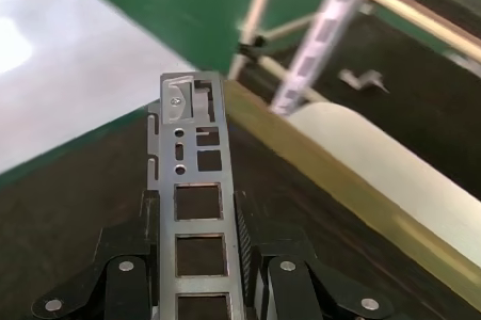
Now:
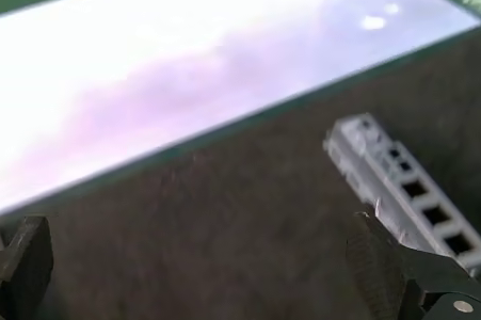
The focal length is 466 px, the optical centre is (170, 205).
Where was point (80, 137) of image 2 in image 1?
out of view
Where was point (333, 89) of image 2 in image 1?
[47, 163]
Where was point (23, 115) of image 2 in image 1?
out of view
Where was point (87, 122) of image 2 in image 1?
out of view
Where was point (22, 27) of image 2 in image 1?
out of view
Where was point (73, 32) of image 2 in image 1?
out of view
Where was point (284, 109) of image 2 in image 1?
out of view
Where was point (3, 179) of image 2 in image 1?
out of view
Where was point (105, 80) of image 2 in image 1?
out of view
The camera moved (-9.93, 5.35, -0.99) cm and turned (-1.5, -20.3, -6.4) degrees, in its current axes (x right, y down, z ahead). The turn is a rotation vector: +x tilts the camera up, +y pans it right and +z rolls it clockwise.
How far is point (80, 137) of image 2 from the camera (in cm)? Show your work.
Same point in image 1: out of view, so can't triangulate
Depth by eye ~ 45.8 cm
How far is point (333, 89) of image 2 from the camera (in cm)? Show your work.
Same point in image 1: (47, 163)
Lens distortion: small
With the camera's turn undone = (47, 163) rotated by (1.5, 20.3, 6.4) degrees = (221, 148)
Shift in x = 221 - 333 = -112 px
Pixels from centre = 221 - 170 = 51 px
Depth = (focal length * move right - pixels from centre * move ahead) / shift = (466 * (-9.93) - 51 * (-0.99)) / (-112) = (-4627.38 - (-50.49)) / (-112) = -4576.89 / (-112) = 40.9 cm
